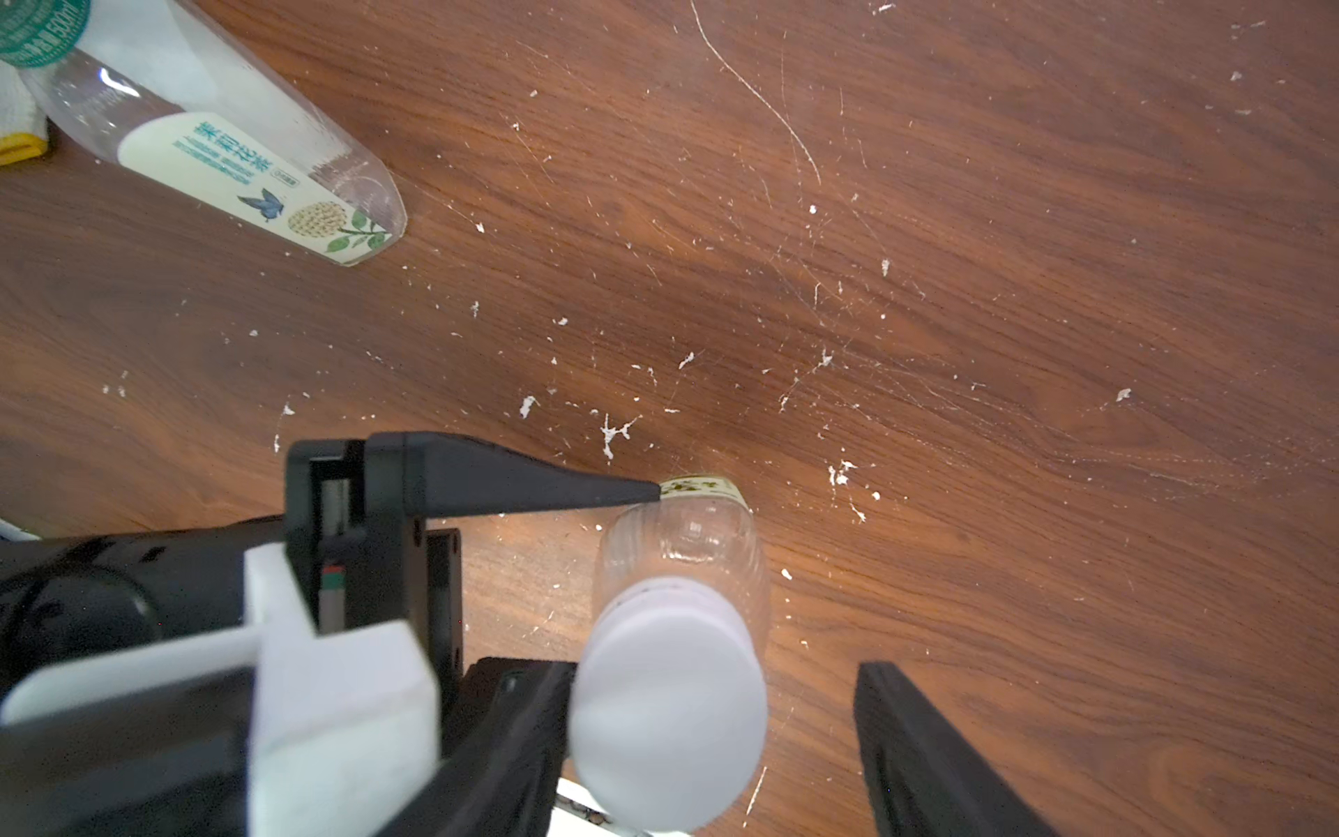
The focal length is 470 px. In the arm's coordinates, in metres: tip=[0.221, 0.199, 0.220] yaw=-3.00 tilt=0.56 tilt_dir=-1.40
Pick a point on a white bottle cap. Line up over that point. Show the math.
White bottle cap: at (667, 713)
Where the gripper would land: (695, 688)
Error right in the picture ≈ -0.005 m
Error up in the picture ≈ 0.001 m
Picture right, in the arm's axes = (cos(yaw), sin(yaw)) = (cos(-3.00), sin(-3.00)) = (-0.990, -0.141)
Picture up, in the arm's axes = (-sin(yaw), cos(yaw)) = (0.141, -0.990)
Move = error right × picture right + error up × picture up = -0.005 × (-0.990, -0.141) + 0.001 × (0.141, -0.990) = (0.005, 0.000) m
New position = tip + move = (0.221, 0.199) + (0.005, 0.000) = (0.226, 0.199) m
Distance to move = √(0.005² + 0.000²) = 0.005 m
Already lined up (within 0.02 m)? 0.005 < 0.02, so yes
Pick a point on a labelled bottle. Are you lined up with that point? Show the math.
Labelled bottle: at (141, 79)
Where the gripper would land: (695, 688)
Error right in the picture ≈ -0.211 m
Error up in the picture ≈ 0.178 m
Picture right, in the arm's axes = (cos(yaw), sin(yaw)) = (cos(-3.00), sin(-3.00)) = (-0.990, -0.141)
Picture up, in the arm's axes = (-sin(yaw), cos(yaw)) = (0.141, -0.990)
Move = error right × picture right + error up × picture up = -0.211 × (-0.990, -0.141) + 0.178 × (0.141, -0.990) = (0.234, -0.146) m
New position = tip + move = (0.221, 0.199) + (0.234, -0.146) = (0.455, 0.053) m
Distance to move = √(0.234² + (-0.146)²) = 0.276 m
Lined up (within 0.02 m)? 0.276 ≥ 0.02, so no
